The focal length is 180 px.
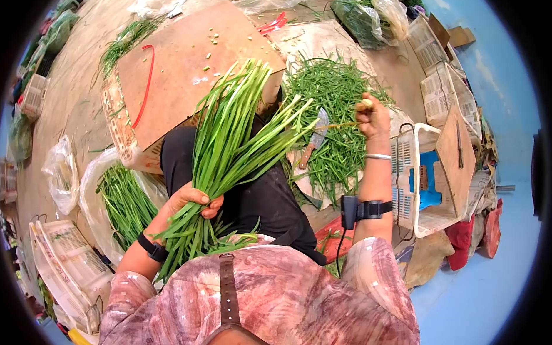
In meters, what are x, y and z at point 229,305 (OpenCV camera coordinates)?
(-0.053, 0.152, 0.159)

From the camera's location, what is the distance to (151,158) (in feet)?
1.49

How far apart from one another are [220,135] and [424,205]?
3.527 ft

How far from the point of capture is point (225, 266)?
0.22 meters

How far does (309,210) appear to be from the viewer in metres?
0.84

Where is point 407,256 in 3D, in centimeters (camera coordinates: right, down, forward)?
(94.8, 58.8, 92.6)

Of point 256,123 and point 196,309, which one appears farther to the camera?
point 256,123

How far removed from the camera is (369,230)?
0.989 ft

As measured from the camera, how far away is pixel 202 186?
31.0 centimetres

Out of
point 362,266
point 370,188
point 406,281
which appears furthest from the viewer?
point 406,281

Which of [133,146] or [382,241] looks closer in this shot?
[382,241]

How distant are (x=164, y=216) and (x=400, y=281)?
0.42 meters

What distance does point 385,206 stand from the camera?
1.013 feet

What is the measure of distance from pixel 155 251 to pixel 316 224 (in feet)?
2.35

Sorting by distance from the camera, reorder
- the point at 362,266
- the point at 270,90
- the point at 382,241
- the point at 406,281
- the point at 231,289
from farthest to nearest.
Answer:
1. the point at 406,281
2. the point at 270,90
3. the point at 382,241
4. the point at 362,266
5. the point at 231,289

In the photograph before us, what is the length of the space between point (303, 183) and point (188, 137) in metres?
0.57

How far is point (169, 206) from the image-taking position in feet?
1.02

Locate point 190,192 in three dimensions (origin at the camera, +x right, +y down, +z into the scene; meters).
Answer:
(-0.152, 0.036, 0.293)

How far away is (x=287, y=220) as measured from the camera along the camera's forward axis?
1.279 ft

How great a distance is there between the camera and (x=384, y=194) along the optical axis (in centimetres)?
31.5

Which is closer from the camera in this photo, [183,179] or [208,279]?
[208,279]

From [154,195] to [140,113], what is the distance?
0.26 meters

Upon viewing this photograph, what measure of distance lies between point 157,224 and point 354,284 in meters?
0.36
